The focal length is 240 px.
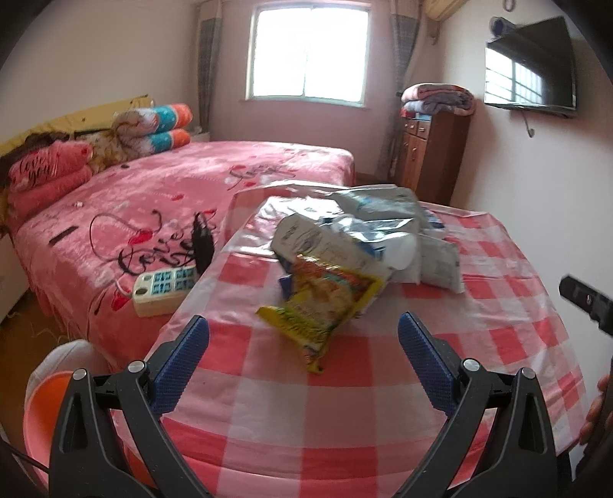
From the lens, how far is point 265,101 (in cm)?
236.9

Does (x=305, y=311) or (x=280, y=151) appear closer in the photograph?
(x=305, y=311)

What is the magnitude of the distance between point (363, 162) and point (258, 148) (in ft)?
4.86

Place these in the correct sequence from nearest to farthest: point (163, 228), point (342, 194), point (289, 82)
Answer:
point (342, 194) → point (163, 228) → point (289, 82)

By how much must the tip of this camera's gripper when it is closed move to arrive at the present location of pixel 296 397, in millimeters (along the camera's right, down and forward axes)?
(-5, 84, 32)

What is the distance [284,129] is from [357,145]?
34.07 inches

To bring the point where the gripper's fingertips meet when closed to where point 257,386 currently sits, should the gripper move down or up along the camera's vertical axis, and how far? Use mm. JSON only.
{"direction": "down", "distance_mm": 77}

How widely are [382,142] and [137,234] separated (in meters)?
2.56

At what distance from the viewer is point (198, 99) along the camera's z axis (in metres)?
2.33

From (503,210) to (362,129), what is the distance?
1918 mm

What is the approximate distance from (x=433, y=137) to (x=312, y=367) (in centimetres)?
165.7

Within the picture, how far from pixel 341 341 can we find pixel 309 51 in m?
3.01

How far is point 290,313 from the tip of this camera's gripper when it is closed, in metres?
0.07

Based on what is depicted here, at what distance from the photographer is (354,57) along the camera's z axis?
1.95 meters

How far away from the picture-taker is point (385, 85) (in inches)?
78.17

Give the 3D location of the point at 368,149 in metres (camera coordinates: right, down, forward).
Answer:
(0.749, -1.153, 2.432)

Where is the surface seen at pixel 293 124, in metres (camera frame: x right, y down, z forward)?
(-0.109, -1.464, 2.462)

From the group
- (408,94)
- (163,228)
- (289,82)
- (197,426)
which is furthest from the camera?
(289,82)

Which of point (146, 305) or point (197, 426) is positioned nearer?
point (197, 426)

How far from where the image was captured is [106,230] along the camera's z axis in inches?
21.33

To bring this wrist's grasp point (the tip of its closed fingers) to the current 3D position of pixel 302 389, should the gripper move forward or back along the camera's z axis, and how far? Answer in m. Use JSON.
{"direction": "forward", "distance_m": 0.038}

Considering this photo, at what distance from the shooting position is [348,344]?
0.21 m

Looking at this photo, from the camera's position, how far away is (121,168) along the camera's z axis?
1.15m

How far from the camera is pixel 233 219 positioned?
0.42m

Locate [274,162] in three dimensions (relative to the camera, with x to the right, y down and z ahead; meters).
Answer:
(-0.142, -0.434, 1.106)

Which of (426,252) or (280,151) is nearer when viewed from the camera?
(426,252)

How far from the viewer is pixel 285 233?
26.4 centimetres
